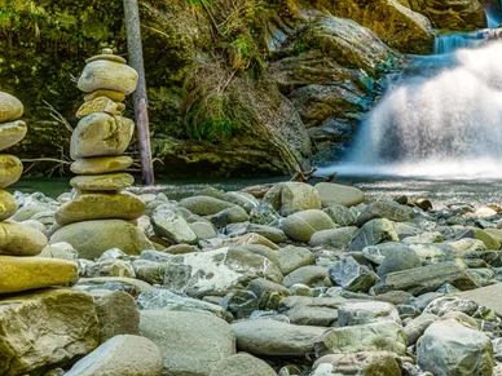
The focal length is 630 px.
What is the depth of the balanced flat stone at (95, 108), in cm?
464.5
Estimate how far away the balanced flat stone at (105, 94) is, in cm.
481.2
